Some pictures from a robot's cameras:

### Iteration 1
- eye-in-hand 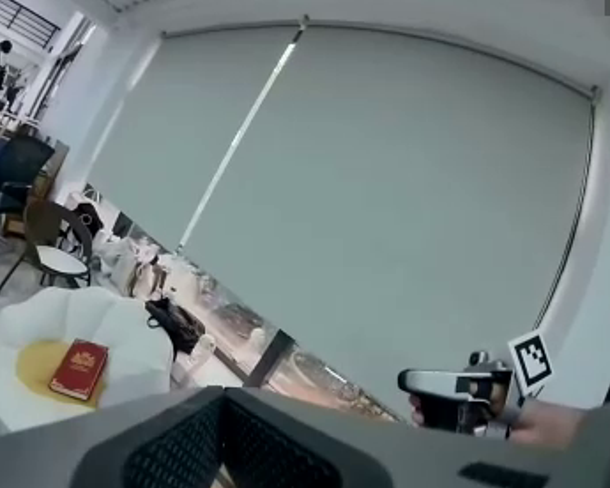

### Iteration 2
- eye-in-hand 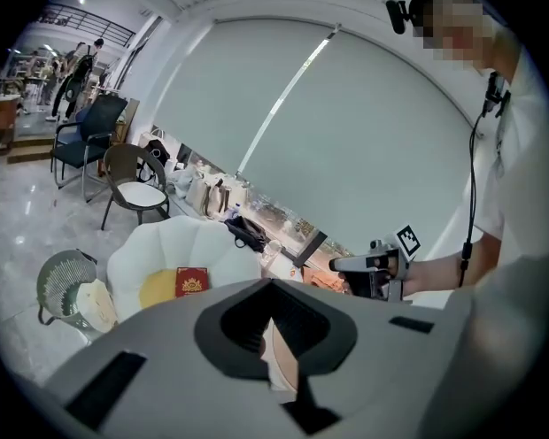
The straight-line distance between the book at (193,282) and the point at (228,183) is 2.9 feet.
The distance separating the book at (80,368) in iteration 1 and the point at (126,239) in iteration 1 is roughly 3.2 feet.
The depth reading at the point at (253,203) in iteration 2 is 5.0 feet.
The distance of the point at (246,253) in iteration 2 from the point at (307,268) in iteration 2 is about 2.0 feet.
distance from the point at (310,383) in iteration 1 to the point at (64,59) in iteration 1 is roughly 18.8 feet
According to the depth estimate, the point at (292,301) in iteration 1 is 4.1 feet from the camera.
